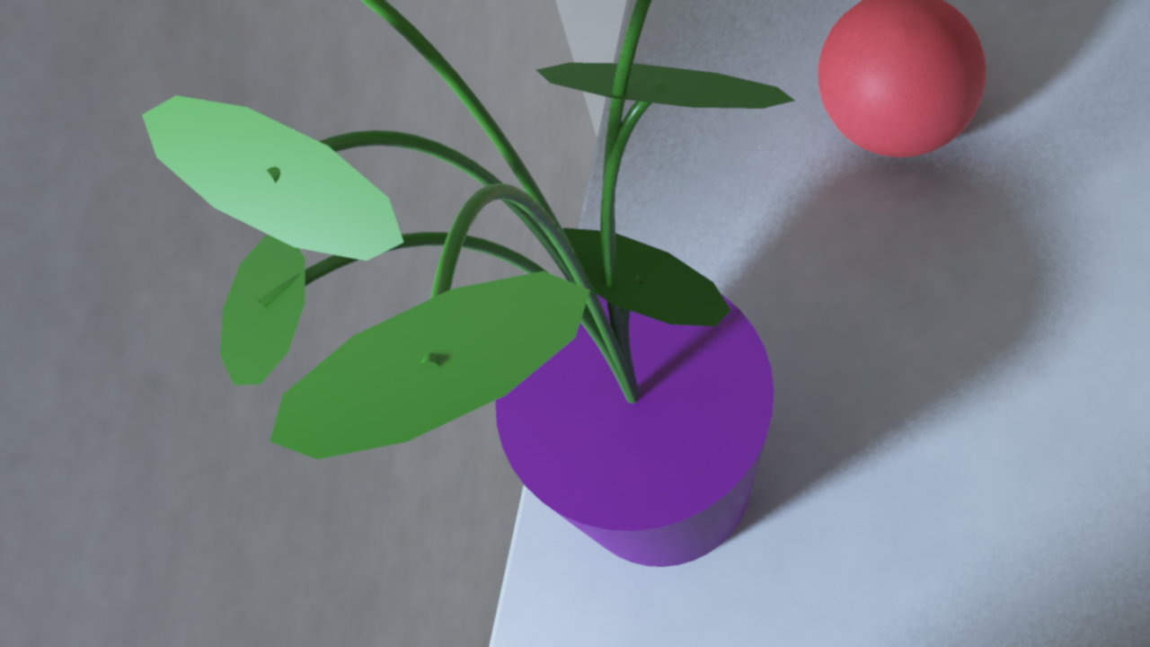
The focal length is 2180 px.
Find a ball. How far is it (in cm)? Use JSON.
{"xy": [902, 75], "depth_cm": 84.0}
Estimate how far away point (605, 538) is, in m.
0.785
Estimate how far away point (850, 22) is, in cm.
85.7
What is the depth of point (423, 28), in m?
1.332
